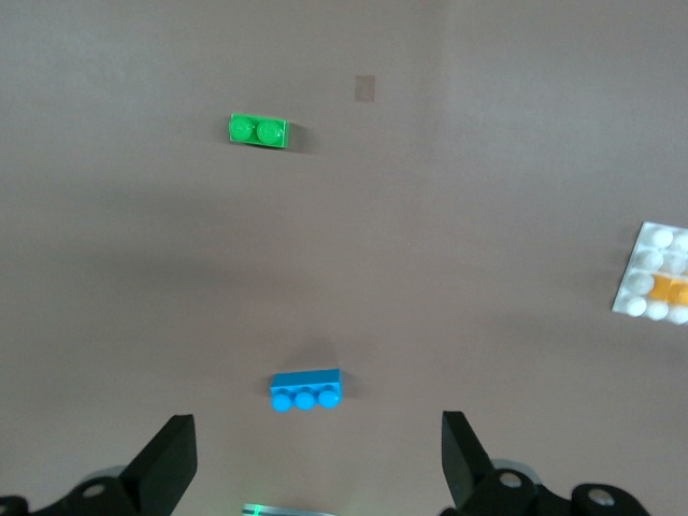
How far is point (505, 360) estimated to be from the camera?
1.959ft

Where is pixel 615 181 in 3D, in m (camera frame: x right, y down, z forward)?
(0.344, -0.105, 0.530)

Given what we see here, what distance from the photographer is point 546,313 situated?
1.895 ft

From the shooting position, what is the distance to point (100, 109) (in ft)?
1.66

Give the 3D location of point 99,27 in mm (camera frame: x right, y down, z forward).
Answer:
(-290, -276, 483)

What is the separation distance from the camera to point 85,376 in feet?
1.99

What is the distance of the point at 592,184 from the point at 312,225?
1.197 ft

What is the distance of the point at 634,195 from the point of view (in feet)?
1.75

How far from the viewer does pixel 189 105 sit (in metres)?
0.51

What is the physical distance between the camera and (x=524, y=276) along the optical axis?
56.4cm

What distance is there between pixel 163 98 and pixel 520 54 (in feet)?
1.42

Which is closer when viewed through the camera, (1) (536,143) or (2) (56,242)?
(1) (536,143)

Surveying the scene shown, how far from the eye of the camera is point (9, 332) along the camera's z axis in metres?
0.59

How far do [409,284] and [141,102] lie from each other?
1.341 ft

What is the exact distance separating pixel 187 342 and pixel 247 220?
0.655ft

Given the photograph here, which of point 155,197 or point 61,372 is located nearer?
point 155,197

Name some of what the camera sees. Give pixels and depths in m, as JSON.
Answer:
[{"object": "block", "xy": [671, 289], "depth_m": 0.557}]

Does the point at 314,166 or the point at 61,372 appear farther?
the point at 61,372
